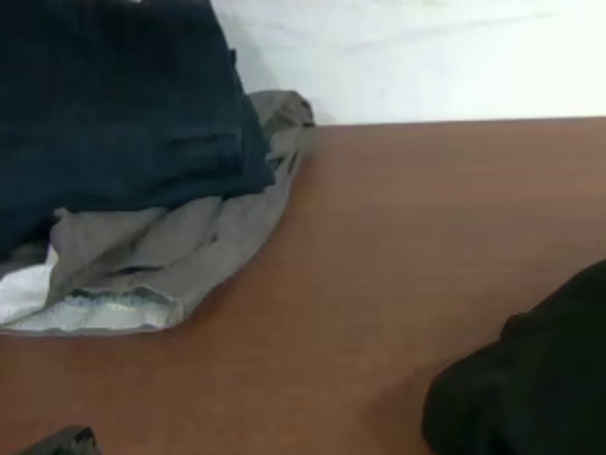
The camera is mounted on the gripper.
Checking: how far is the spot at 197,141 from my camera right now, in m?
0.441 m
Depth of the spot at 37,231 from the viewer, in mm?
427 mm
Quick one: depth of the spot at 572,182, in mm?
497 mm
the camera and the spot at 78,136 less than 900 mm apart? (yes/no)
yes
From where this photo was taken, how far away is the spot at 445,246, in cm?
44.1 cm
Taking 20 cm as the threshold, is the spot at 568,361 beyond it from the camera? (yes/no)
yes
